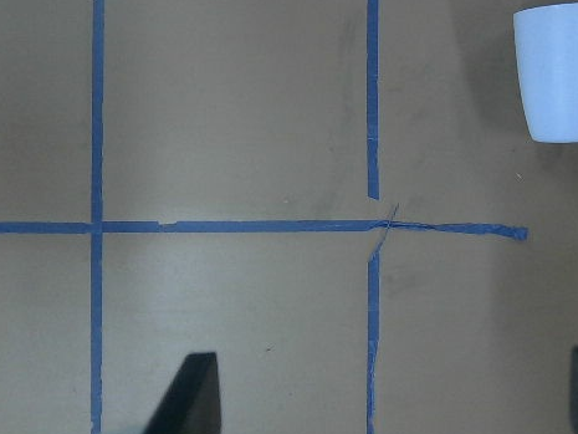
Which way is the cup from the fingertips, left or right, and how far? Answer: 15.4 centimetres to the right, roughly.
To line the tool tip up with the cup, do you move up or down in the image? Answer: Up in the wrist-cam view.
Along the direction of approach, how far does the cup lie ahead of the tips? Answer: Something like 30.3 centimetres.
